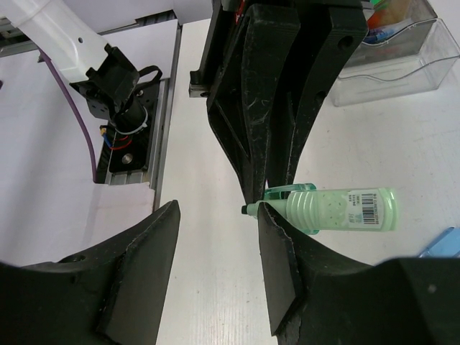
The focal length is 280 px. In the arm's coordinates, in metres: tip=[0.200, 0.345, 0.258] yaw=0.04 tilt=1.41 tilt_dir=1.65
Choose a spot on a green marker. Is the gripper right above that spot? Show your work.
Green marker: at (312, 210)
Spot straight below the gripper: (261, 283)
Error right in the picture: about 0.048 m
Error up in the picture: about -0.007 m, ignoring height (the point only appears above the landing spot because of the viewpoint)
Picture right, in the arm's axes = (cos(yaw), sin(yaw)) = (cos(0.04), sin(0.04)) = (0.999, 0.040)
Picture up, in the arm's axes = (-sin(yaw), cos(yaw)) = (-0.040, 0.999)
Move = error right * picture right + error up * picture up = 0.048 * (0.999, 0.040) + (-0.007) * (-0.040, 0.999) = (0.048, -0.005) m
Target = tip + move = (0.200, 0.345) + (0.048, -0.005) = (0.248, 0.340) m
Length of the move = sqrt(0.048^2 + (-0.005)^2) = 0.048 m
Lined up (within 0.02 m)? 0.048 >= 0.02, so no
